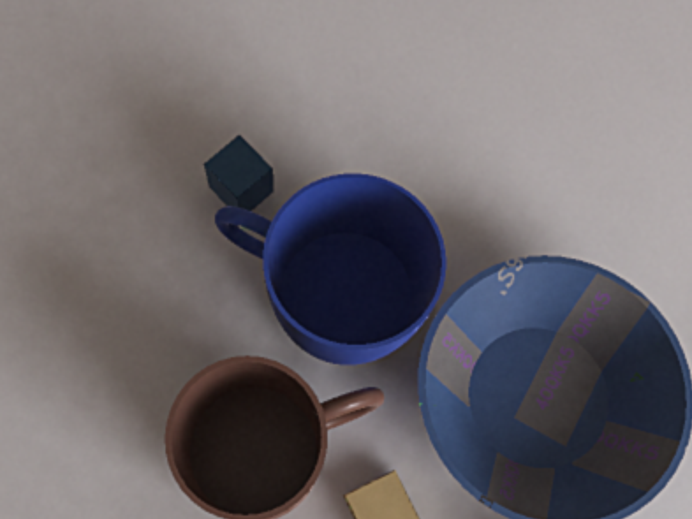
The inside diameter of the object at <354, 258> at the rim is 4 in.
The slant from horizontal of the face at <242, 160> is 0 degrees.
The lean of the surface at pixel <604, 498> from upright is 39 degrees.
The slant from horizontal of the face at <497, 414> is 0 degrees.
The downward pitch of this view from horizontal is 74 degrees.
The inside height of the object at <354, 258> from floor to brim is 3 in.
